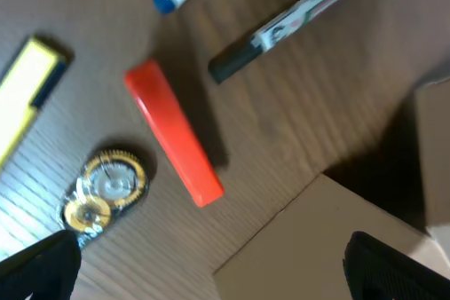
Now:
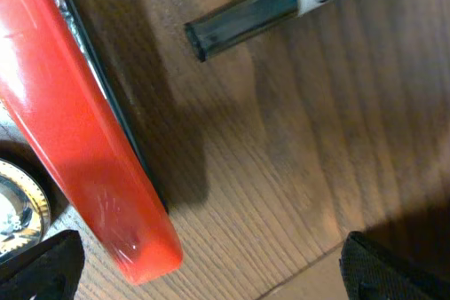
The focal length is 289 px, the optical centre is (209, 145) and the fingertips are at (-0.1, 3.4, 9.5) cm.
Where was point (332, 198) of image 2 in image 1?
[304, 150]
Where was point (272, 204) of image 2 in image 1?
[268, 160]
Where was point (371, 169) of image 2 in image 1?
[323, 129]
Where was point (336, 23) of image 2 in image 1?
[286, 51]
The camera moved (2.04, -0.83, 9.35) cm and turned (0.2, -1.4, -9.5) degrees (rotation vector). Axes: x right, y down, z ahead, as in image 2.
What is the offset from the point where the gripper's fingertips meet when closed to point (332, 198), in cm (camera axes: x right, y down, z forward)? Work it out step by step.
Same point in image 1: (304, 150)
Lens distortion: small
Corrected for the turn = (304, 150) rotated by (-0.2, 1.4, 9.5) degrees = (310, 167)
Parallax in y = 167 − 198 = -31 px
Pixels from centre = 167 − 145 = 22 px
Depth = (focal length × move down − pixels from centre × move ahead) ÷ parallax = (289 × (-0.83) − 22 × 9.35) ÷ (-31) = (-239.87 − 205.7) ÷ (-31) = -445.57 ÷ (-31) = 14.4 cm
Right of the camera = (x − centre x) × depth ÷ focal length = (332 − 209) × 14.4 ÷ 289 = 6.1 cm
Down from the camera = (y − centre y) × depth ÷ focal length = (198 − 145) × 14.4 ÷ 289 = 2.6 cm
Offset = (right, down, depth) − fingertips = (6.1, 2.6, 14.4) − (-0.1, 3.4, 9.5) = (6.2, -0.8, 4.9) cm
If I closed now, would that point be between the fingertips? no
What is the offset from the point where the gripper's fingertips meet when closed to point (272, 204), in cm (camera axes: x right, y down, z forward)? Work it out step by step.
Same point in image 1: (268, 160)
Lens distortion: small
Corrected for the turn = (268, 160) rotated by (-0.2, 1.4, 9.5) degrees = (272, 171)
Parallax in y = 171 − 204 = -33 px
Pixels from centre = 171 − 145 = 26 px
Depth = (focal length × move down − pixels from centre × move ahead) ÷ parallax = (289 × (-0.83) − 26 × 9.35) ÷ (-33) = (-239.87 − 243.1) ÷ (-33) = -482.97 ÷ (-33) = 14.6 cm
Right of the camera = (x − centre x) × depth ÷ focal length = (272 − 209) × 14.6 ÷ 289 = 3.2 cm
Down from the camera = (y − centre y) × depth ÷ focal length = (204 − 145) × 14.6 ÷ 289 = 3.0 cm
Offset = (right, down, depth) − fingertips = (3.2, 3.0, 14.6) − (-0.1, 3.4, 9.5) = (3.3, -0.4, 5.1) cm
If I closed now, would that point be between the fingertips? no
